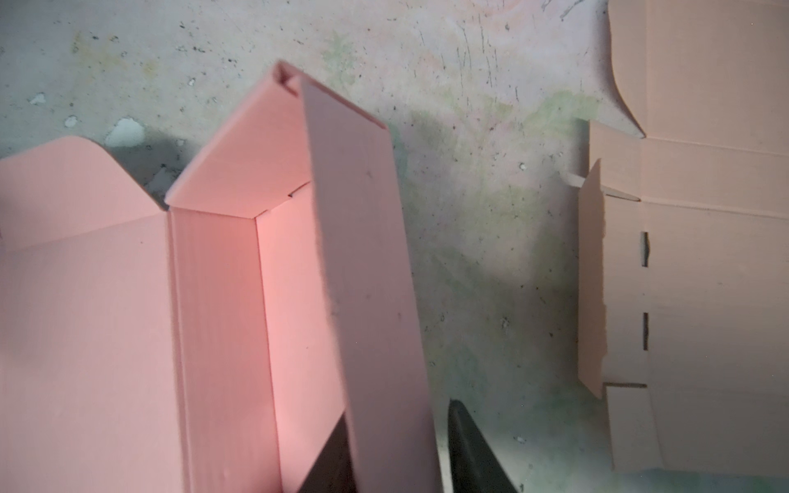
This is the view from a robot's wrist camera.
**Question:** What's the remaining forward stroke to the paper box at [201, 329]? Use a full sentence.
**Answer:** The approach depth from the fingertips to the paper box at [201, 329] is about 3.8 centimeters.

**Question:** Do I correct left or right to get aligned with the paper box at [201, 329]? Use a full sentence.
**Answer:** For alignment with the paper box at [201, 329], the direction of travel is left.

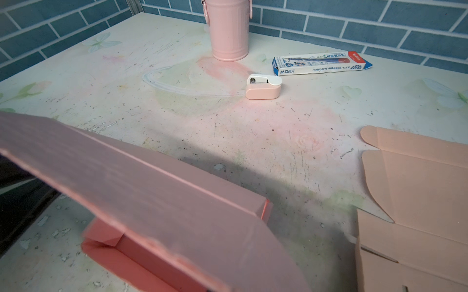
**Question:** What's the remaining forward stroke to the box at [340, 61]? Use a full sentence.
**Answer:** The approach depth from the fingertips to the box at [340, 61] is about 33.5 centimeters.

**Question:** Do I correct left or right to get aligned with the box at [340, 61]? Use a full sentence.
**Answer:** For alignment with the box at [340, 61], the direction of travel is right.

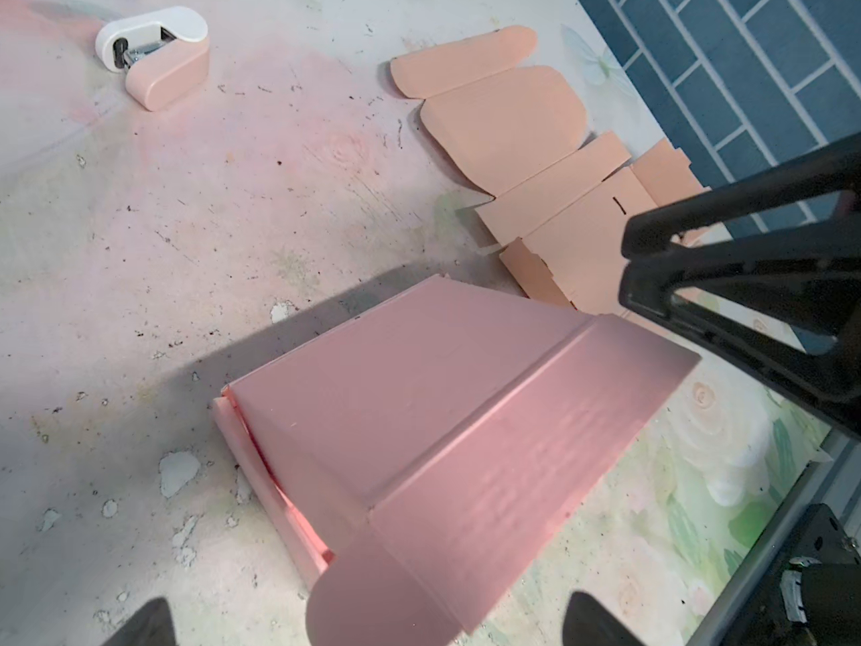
**Question:** What's the remaining forward stroke to the pink paper box blank at [429, 436]? Use a full sentence.
**Answer:** The approach depth from the fingertips to the pink paper box blank at [429, 436] is about 6.7 centimeters.

**Question:** Do I correct left or right to get aligned with the pink paper box blank at [429, 436]? Use a full sentence.
**Answer:** For alignment with the pink paper box blank at [429, 436], the direction of travel is right.

